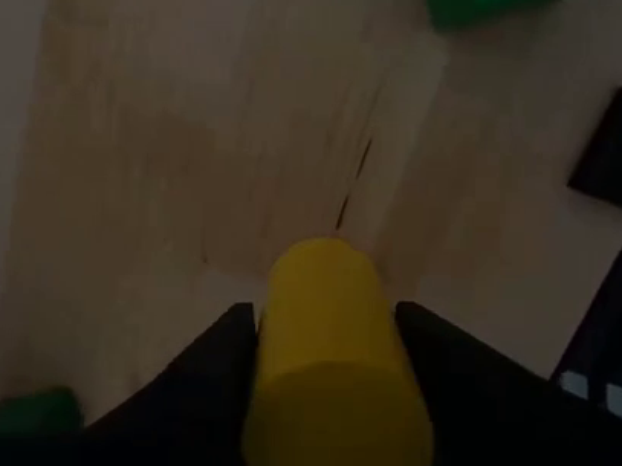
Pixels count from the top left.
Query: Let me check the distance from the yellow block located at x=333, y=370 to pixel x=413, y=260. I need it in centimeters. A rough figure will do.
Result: 7 centimetres
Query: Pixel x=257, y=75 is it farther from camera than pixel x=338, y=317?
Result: Yes
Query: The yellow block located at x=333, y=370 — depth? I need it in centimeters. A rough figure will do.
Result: 7 centimetres
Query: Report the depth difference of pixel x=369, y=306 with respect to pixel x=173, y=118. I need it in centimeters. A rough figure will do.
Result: -3 centimetres
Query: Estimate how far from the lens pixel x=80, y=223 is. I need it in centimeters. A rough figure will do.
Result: 12 centimetres
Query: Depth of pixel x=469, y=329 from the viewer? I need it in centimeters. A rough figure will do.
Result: 13 centimetres
